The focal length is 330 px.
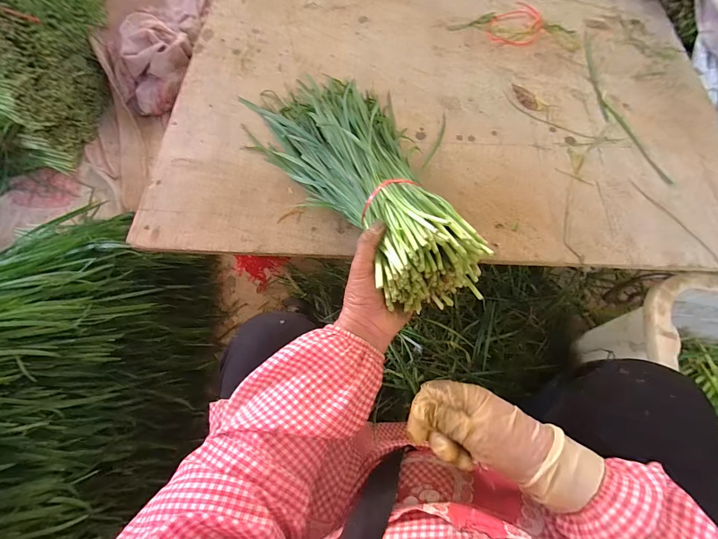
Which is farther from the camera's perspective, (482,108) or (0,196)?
(0,196)

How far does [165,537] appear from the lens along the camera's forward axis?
0.673 feet

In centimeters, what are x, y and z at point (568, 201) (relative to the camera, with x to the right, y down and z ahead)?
(30.9, -10.0, 49.1)

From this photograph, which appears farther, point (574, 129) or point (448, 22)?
point (448, 22)

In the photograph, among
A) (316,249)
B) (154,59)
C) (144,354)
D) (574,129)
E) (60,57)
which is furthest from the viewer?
(154,59)

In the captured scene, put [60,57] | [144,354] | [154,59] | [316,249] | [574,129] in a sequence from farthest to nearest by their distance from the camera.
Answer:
1. [154,59]
2. [60,57]
3. [144,354]
4. [574,129]
5. [316,249]

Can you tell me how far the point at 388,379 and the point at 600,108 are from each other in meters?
0.58

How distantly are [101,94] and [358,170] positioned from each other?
111.3 centimetres

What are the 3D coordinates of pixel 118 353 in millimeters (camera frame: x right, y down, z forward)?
(-387, 134, 537)

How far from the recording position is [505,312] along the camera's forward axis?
2.118 feet

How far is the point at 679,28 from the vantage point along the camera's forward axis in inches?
25.74

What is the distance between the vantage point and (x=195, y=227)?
1.576ft

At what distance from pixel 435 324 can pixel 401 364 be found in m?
0.10

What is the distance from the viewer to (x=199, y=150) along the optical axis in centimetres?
53.5

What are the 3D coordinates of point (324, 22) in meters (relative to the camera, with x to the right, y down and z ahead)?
(-0.069, -0.489, 0.661)

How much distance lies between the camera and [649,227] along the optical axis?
1.545 feet

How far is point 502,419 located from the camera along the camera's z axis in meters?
0.27

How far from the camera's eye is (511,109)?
1.855ft

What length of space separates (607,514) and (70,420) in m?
0.63

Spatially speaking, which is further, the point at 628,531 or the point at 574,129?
the point at 574,129

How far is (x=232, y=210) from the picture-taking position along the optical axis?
0.49m

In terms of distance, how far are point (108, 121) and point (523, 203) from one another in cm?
122.9

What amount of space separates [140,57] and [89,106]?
0.21 metres
